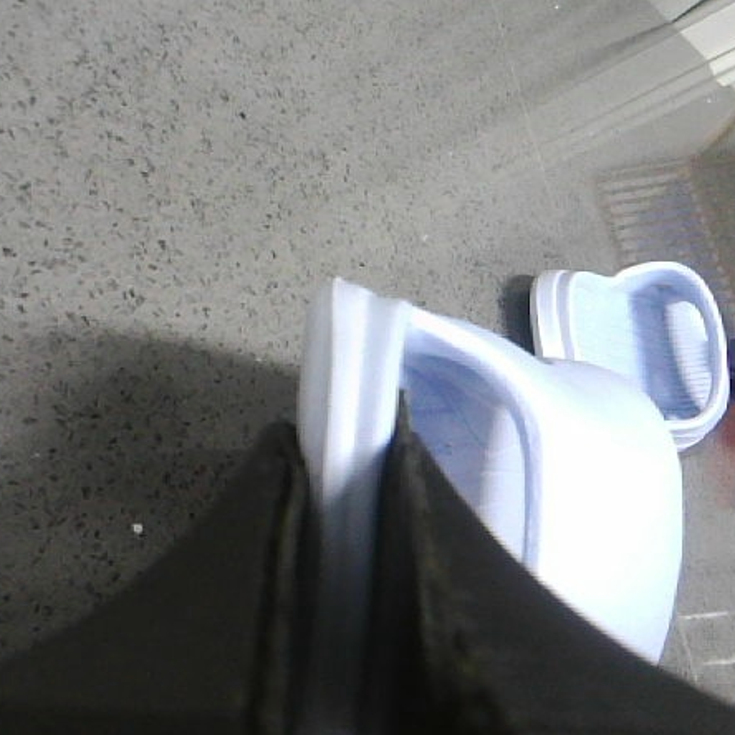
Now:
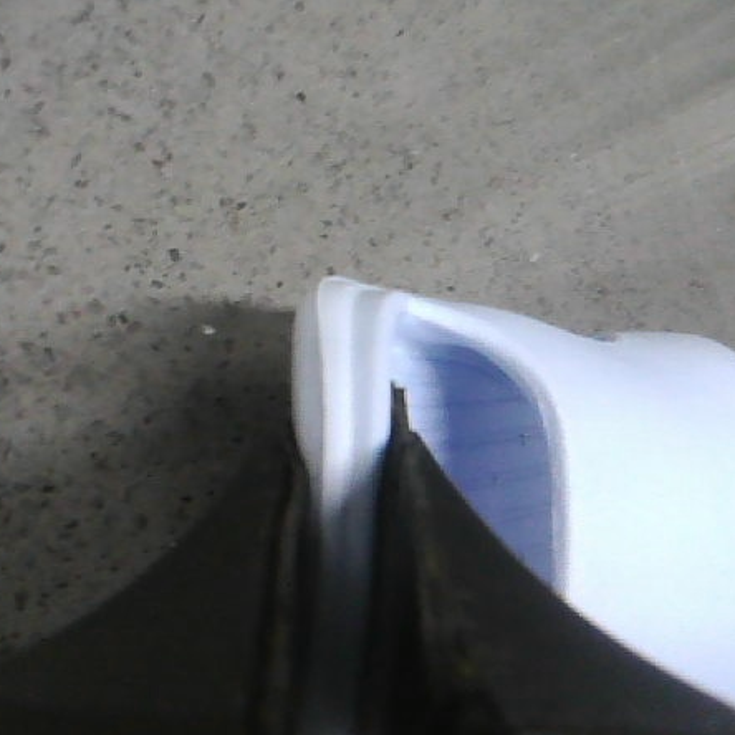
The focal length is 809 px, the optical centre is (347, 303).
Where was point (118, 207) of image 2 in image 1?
[117, 210]
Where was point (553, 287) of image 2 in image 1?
[440, 261]
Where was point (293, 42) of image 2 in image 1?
[231, 70]
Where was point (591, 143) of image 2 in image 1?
[464, 141]
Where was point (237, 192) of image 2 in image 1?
[200, 195]
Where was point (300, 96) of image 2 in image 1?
[239, 115]
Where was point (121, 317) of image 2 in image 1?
[129, 293]
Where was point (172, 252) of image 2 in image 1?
[159, 243]
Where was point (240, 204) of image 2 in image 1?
[203, 204]
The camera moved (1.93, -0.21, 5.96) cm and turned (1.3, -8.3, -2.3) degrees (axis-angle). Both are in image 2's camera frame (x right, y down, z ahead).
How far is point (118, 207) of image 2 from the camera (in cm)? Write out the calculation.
Same point in image 1: (117, 210)
Lens distortion: small
Corrected for the turn = (117, 210) rotated by (-1.3, 8.3, 2.3) degrees = (243, 224)
Shift in x = 243 − 118 = 125 px
Pixels from centre = 243 − 347 = -104 px
Depth = (focal length × move right − pixels from centre × move ahead) / shift = (809 × 1.93 − (-104) × 5.96) / 125 = (1561.37 − (-619.84)) / 125 = 2181.21 / 125 = 17.4 cm
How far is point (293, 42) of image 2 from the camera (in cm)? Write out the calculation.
Same point in image 1: (231, 70)
Lens distortion: small
Corrected for the turn = (231, 70) rotated by (-1.3, 8.3, 2.3) degrees = (358, 90)
Shift in x = 358 − 293 = 65 px
Pixels from centre = 358 − 347 = 11 px
Depth = (focal length × move right − pixels from centre × move ahead) / shift = (809 × 1.93 − 11 × 5.96) / 65 = (1561.37 − 65.56) / 65 = 1495.81 / 65 = 23.0 cm
